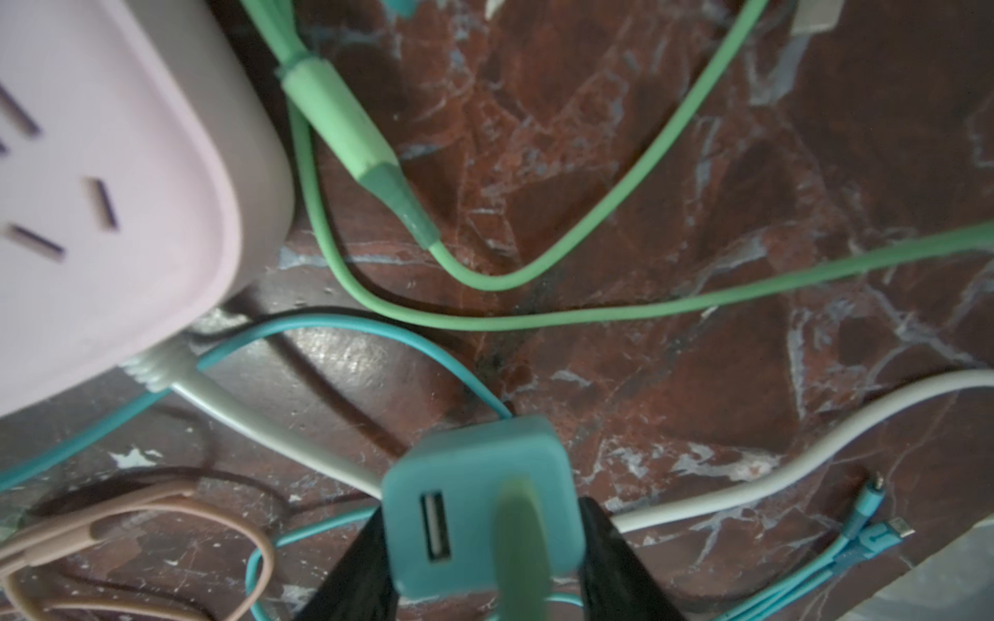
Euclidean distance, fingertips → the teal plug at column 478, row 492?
roughly 1 in

